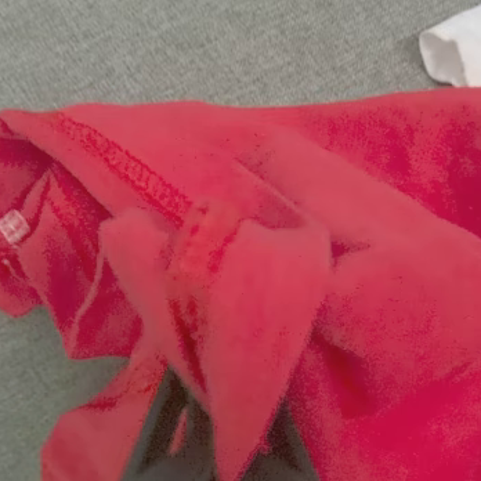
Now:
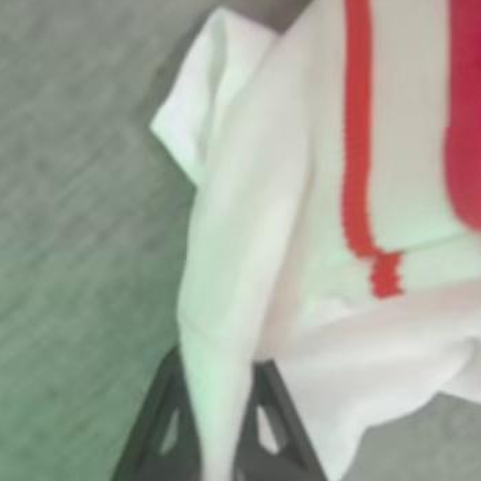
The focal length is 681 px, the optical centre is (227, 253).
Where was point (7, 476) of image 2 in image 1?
out of view
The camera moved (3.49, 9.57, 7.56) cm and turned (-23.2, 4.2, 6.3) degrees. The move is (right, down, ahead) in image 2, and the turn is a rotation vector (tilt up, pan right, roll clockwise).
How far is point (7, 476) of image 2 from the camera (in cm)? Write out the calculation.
In image 1: out of view, so can't triangulate
Estimated depth ≈ 10.8 cm
